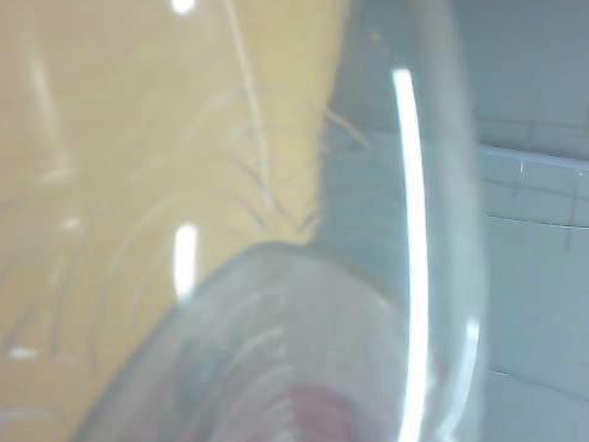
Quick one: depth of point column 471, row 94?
Maybe 1.593 meters.
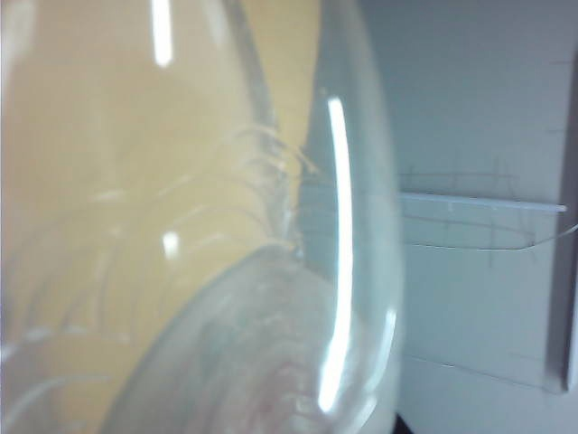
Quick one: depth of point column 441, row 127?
Maybe 1.614 meters.
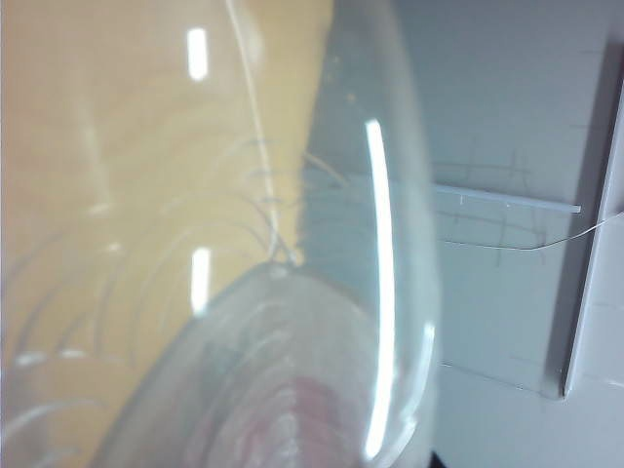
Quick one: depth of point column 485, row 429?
Maybe 1.524 meters.
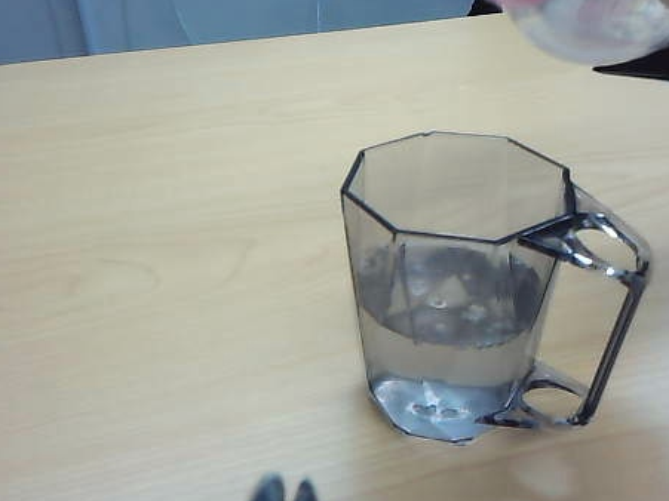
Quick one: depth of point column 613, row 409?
Maybe 0.280 meters.
